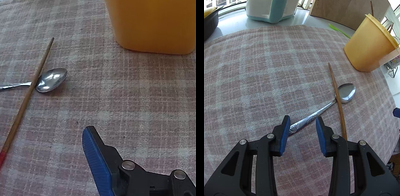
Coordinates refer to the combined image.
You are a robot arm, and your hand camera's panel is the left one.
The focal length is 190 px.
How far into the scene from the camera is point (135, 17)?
0.175 m

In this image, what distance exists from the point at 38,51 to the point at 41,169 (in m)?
0.171

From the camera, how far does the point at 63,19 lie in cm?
27.9

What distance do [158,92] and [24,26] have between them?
24.3 centimetres

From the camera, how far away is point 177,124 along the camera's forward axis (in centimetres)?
19.2

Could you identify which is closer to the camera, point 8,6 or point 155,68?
point 155,68

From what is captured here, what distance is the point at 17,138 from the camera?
20.9 centimetres

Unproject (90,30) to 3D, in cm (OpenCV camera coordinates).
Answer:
(-0.7, -9.8, 26.1)

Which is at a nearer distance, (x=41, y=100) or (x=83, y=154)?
(x=83, y=154)

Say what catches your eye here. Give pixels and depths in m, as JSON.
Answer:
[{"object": "single wooden chopstick", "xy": [26, 101], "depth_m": 0.226}]

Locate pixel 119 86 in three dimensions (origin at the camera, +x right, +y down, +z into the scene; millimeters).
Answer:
(26, -13, 220)

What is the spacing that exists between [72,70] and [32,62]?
6.4 cm

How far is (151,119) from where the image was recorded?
0.654 feet

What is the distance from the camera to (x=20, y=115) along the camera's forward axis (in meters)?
0.219

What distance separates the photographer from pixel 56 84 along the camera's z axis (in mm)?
223

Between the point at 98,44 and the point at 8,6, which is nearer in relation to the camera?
the point at 98,44

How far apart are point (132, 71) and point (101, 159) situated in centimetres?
15.7

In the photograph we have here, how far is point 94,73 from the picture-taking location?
23.2 cm
